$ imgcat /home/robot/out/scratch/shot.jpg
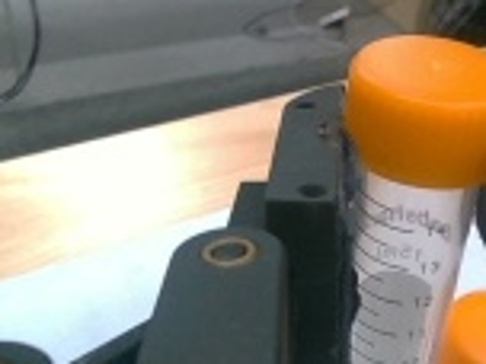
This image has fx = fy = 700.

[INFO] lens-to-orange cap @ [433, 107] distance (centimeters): 8.7
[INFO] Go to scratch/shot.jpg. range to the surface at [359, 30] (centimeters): 195.1
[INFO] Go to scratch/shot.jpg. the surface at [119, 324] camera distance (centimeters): 28.6
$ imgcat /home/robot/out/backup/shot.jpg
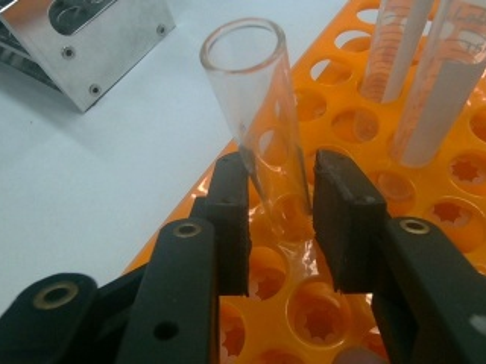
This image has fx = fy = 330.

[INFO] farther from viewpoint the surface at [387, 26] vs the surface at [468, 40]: surface at [387, 26]
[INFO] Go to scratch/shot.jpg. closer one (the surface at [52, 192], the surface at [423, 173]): surface at [423, 173]
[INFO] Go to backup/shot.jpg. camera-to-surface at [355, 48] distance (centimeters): 15.0
